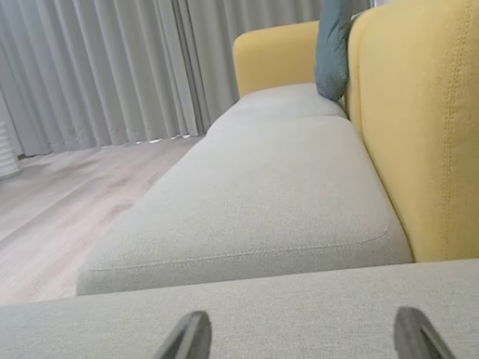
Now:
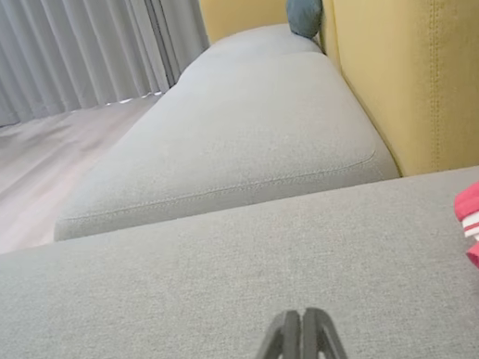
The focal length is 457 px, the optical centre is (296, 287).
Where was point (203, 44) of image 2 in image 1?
[233, 94]
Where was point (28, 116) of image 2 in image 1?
[60, 148]
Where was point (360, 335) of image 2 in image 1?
out of view
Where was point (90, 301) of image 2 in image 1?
out of view
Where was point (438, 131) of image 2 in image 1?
[448, 219]
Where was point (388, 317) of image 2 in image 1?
out of view
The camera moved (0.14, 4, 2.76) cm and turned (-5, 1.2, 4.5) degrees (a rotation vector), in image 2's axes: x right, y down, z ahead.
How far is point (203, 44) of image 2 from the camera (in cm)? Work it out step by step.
Match in image 1: (233, 94)
Lens distortion: small
Corrected for the turn = (233, 94) rotated by (5, -1.2, -4.5) degrees = (203, 51)
Parallax in y = 51 - 44 = 7 px, too small to triangulate
Depth by eye ≈ 344.2 cm
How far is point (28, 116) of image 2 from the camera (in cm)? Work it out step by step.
Match in image 1: (60, 148)
Lens distortion: small
Corrected for the turn = (60, 148) rotated by (5, -1.2, -4.5) degrees = (28, 122)
Parallax in y = 122 - 116 = 6 px, too small to triangulate
Depth by eye ≈ 369.4 cm
